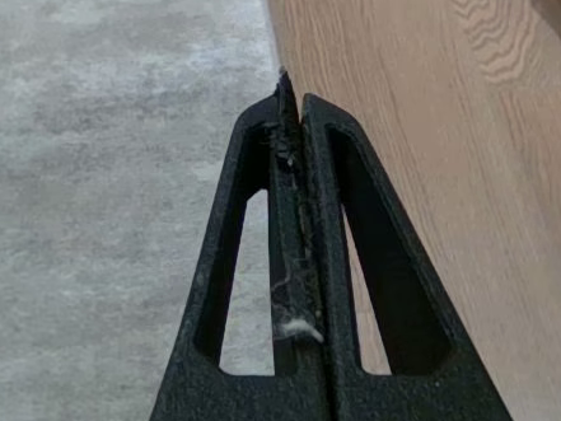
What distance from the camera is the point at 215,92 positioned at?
1081 millimetres

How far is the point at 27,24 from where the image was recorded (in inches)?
45.42

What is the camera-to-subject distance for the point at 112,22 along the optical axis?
3.815 ft

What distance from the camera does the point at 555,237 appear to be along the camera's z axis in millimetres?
961

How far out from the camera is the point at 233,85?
1.08 meters

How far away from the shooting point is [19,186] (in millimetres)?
975

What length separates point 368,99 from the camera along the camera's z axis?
3.546 feet

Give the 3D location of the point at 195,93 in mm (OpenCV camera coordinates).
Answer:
(-115, -153, 1080)

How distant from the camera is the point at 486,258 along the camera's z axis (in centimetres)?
94.2

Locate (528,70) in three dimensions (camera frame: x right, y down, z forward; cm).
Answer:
(33.1, -18.9, 113.1)

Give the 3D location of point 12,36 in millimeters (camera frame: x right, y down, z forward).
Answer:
(-382, -246, 1137)

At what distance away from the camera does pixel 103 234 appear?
936mm
